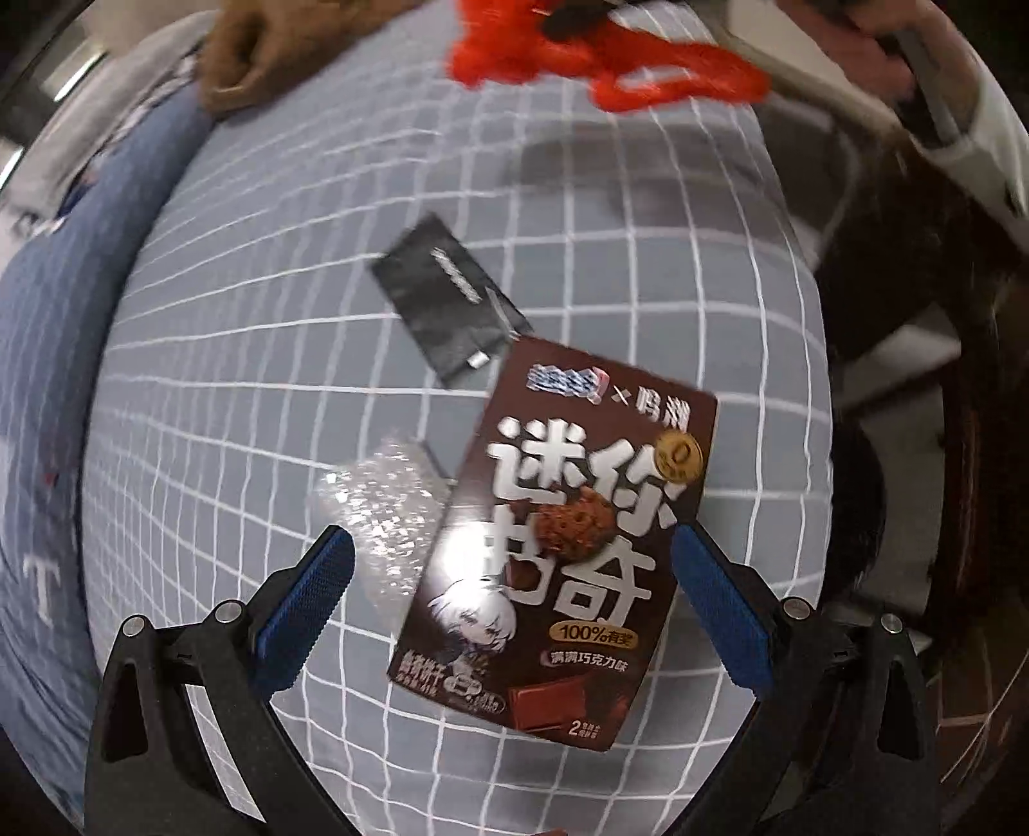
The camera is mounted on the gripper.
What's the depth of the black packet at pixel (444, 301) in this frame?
Its depth is about 22.6 centimetres.

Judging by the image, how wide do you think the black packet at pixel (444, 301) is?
Roughly 5.8 centimetres.

